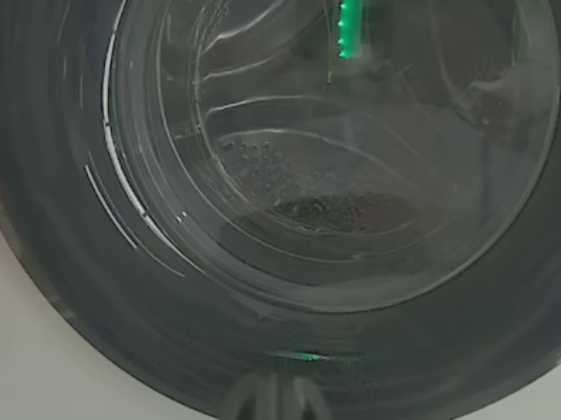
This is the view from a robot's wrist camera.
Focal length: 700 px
Operator: Work out how far the point at <377, 233> is from the camera's viewpoint.
A. 20.1in B. 34.9in
Robot: A.
Operator: Compute the depth of the point at <94, 402> in camera coordinates.
A. 4.7in B. 21.0in C. 9.9in
Robot: B.
Operator: In this picture, how far from the camera is the point at <396, 412>?
A. 2.3in B. 4.6in C. 9.3in D. 18.8in
Robot: D.
Operator: Using depth, how far is the point at <396, 412> from the point at <154, 129>?
A. 10.2in B. 21.7in C. 2.3in D. 4.8in
Robot: A.
